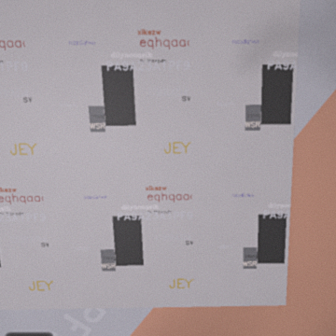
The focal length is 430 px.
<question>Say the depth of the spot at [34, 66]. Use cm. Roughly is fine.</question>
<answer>Approx. 27 cm</answer>
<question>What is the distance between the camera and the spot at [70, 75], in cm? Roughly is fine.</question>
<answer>Approx. 27 cm</answer>
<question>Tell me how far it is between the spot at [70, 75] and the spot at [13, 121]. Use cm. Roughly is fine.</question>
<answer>Approx. 5 cm</answer>
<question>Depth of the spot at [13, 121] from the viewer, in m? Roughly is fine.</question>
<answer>Approx. 0.28 m</answer>
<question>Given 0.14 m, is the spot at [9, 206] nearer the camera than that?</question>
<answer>No</answer>
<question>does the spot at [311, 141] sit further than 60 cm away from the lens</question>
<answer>No</answer>
